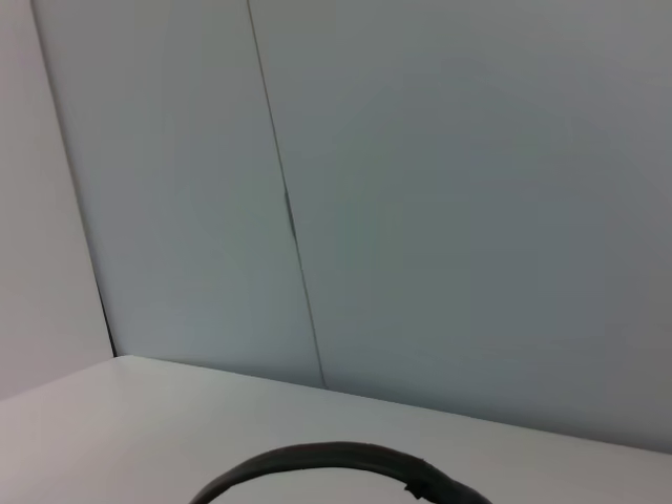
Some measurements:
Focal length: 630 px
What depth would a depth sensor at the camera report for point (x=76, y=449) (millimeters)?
616
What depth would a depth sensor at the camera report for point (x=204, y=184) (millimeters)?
718
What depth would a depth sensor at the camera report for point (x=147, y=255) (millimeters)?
821
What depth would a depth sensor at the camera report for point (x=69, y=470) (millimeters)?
569
